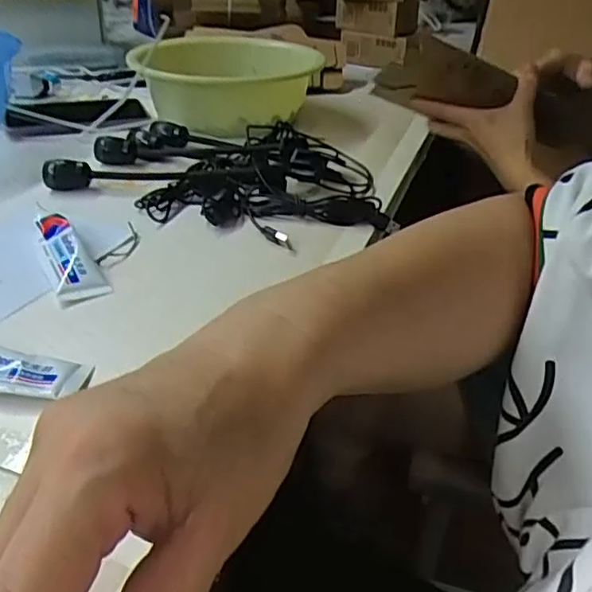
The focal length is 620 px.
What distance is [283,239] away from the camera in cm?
50.9

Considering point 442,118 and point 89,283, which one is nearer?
point 89,283

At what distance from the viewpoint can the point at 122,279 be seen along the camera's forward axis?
1.549 ft

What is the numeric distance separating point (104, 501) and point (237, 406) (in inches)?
1.74

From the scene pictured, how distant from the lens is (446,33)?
1442mm

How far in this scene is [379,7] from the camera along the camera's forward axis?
1053mm

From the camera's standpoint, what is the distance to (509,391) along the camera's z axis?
0.313 metres

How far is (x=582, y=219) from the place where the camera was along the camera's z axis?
0.280 meters

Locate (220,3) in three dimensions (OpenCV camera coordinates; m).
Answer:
(-0.130, -0.506, 1.073)

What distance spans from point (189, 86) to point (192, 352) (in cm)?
55.8

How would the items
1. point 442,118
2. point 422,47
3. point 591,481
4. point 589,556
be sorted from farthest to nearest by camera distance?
point 442,118, point 422,47, point 591,481, point 589,556

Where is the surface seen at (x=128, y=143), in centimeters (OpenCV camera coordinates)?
(-17.6, -16.0, 65.2)

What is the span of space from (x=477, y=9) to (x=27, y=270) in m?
1.323

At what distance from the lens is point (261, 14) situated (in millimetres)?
1049

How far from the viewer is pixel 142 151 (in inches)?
25.93

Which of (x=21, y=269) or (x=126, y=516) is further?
(x=21, y=269)

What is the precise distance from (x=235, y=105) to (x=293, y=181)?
0.508 ft

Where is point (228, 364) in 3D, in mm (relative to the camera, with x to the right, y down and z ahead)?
(-21, 21, 190)

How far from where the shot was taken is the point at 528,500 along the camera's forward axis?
32.6cm

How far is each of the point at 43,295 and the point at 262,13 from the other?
2.565 feet

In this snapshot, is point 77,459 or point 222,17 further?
point 222,17

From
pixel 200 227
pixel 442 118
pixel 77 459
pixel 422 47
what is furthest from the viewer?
pixel 442 118

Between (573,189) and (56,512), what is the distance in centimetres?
27.1
